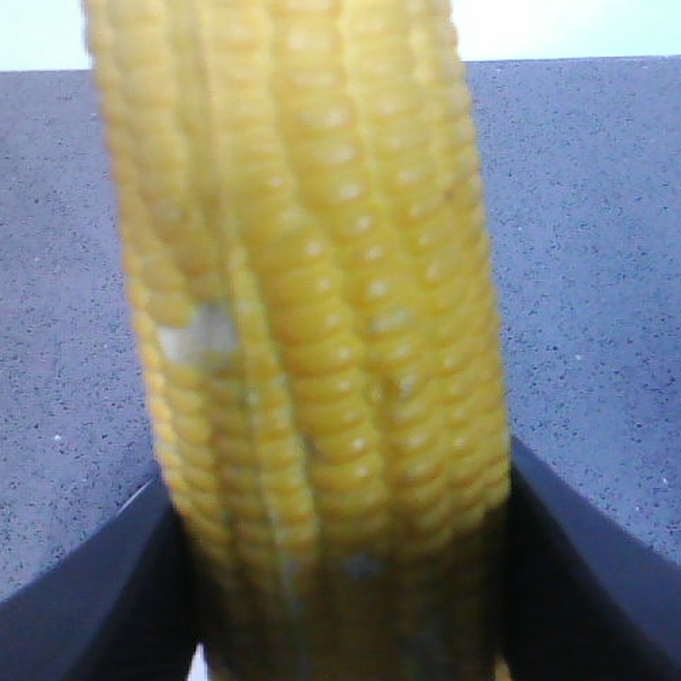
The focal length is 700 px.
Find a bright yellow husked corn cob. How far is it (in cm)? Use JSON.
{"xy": [291, 138], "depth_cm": 7.7}
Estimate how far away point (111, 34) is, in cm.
7.6
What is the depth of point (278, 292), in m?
0.081
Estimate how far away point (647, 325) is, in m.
0.442
